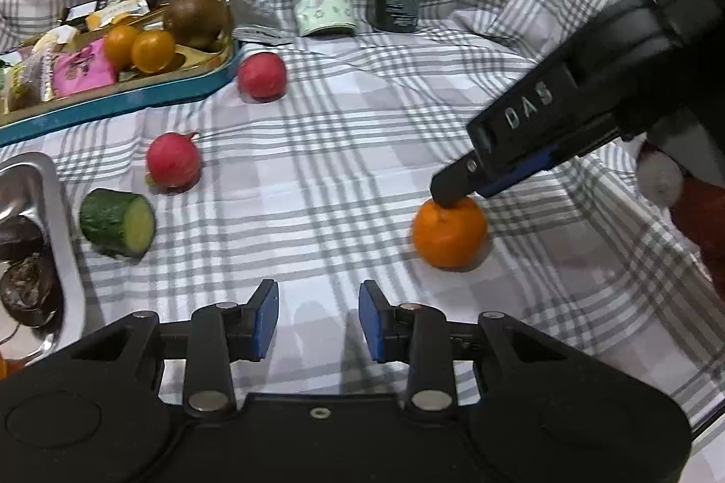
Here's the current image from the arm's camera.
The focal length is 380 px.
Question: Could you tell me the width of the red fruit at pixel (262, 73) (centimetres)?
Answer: Something like 4.0 cm.

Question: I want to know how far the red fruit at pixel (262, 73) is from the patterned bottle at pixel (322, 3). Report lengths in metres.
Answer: approx 0.136 m

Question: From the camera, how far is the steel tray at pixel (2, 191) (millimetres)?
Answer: Roughly 204 mm.

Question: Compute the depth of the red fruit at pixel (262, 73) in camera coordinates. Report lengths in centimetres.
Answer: Approximately 28.7 cm.

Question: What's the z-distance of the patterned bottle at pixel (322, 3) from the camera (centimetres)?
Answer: It's roughly 35.9 cm from the lens.

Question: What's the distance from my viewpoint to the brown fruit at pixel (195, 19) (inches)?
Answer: 12.1 in, roughly.

